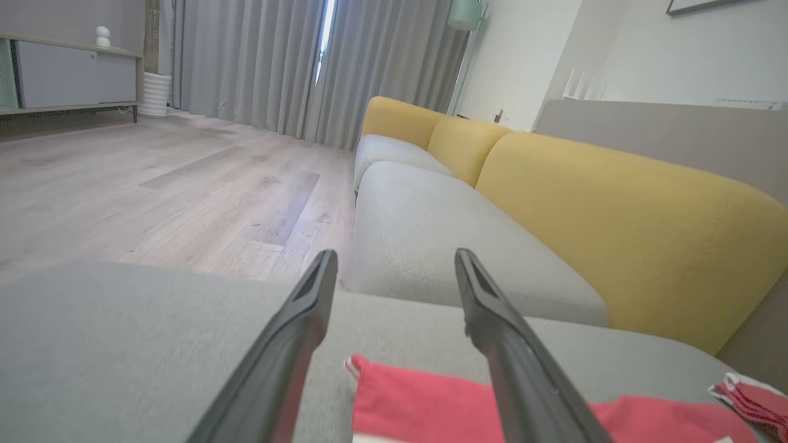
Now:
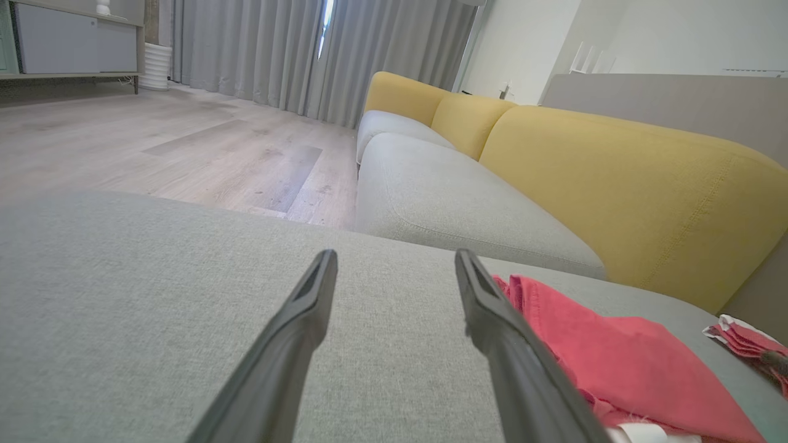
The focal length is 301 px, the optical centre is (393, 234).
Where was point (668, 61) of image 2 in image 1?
[659, 87]
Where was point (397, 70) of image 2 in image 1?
[393, 93]
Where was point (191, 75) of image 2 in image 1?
[191, 101]
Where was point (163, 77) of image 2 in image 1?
[162, 105]
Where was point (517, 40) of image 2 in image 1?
[510, 65]
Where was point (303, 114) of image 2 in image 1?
[301, 138]
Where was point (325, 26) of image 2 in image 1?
[322, 52]
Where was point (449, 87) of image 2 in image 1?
[444, 109]
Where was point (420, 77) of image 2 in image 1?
[415, 100]
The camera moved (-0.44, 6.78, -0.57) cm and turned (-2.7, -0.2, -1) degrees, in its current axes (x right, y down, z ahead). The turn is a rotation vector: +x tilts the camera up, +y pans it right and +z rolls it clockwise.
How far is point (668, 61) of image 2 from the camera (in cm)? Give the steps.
Same point in image 1: (659, 87)
Lens distortion: too large to triangulate
Depth by eye ≈ 126.7 cm
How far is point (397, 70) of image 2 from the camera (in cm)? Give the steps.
Same point in image 1: (393, 93)
Lens distortion: small
Corrected for the turn = (393, 93) rotated by (2.7, 0.2, 1) degrees = (397, 75)
Parallax in y = 75 − 70 = 5 px, too small to triangulate
Depth by eye ≈ 327.9 cm
